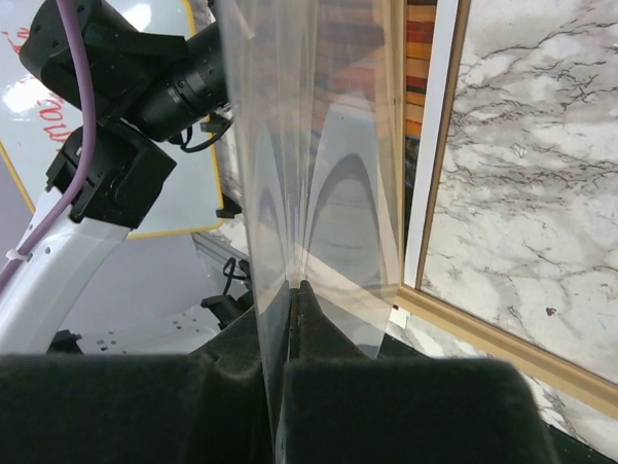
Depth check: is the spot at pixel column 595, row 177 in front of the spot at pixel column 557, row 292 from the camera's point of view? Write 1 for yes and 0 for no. 1
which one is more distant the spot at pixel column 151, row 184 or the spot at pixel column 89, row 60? the spot at pixel column 151, row 184
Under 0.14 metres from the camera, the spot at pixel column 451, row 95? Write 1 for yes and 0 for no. 0
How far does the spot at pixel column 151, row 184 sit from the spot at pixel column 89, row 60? 0.105 metres
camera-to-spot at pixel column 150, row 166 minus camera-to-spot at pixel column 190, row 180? -0.290 metres
